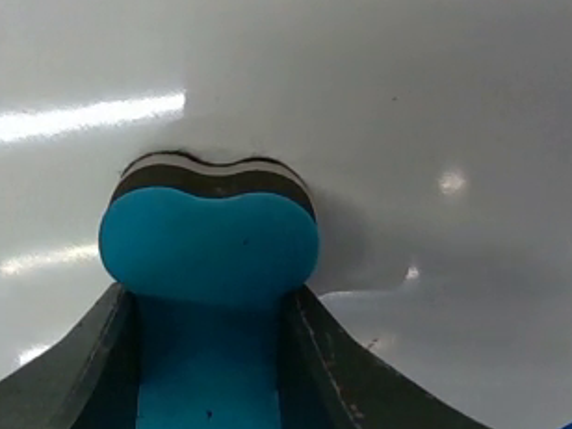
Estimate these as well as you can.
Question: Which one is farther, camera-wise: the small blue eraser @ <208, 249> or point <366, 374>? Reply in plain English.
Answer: The small blue eraser @ <208, 249>, by depth.

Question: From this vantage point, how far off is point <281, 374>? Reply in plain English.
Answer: Roughly 9.7 cm.

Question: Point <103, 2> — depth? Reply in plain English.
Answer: Approximately 13.6 cm.

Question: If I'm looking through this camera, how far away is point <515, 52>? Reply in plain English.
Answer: 13.7 cm or so.

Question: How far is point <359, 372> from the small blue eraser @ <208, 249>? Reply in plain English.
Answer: Best guess: 4.4 cm.

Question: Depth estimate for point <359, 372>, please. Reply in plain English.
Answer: About 9.8 cm from the camera.

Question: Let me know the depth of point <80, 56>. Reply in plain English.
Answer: 14.1 cm, roughly.

